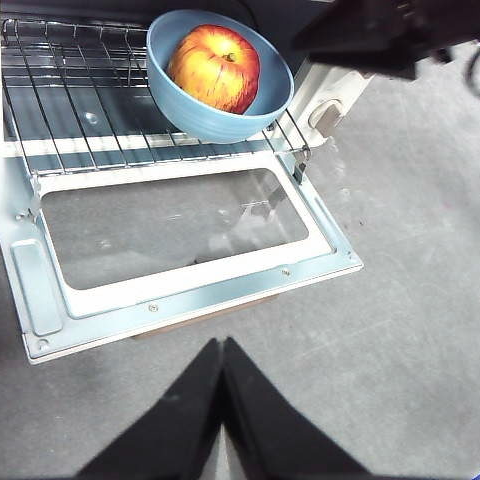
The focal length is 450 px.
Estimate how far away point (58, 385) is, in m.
0.314
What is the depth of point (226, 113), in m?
0.319
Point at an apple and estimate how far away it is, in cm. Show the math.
Pixel: (215, 68)
Opposite edges: (177, 46), (258, 87)
Apparent span = sqrt((258 - 177)^2 + (87 - 46)^2) = 91 px
Real span: about 6.9 cm
Depth = focal length * real span / apparent span = 450 * 6.9 / 91 = 34.1 cm
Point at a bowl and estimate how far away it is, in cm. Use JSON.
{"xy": [220, 122], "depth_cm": 32.6}
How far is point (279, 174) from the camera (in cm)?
48.1
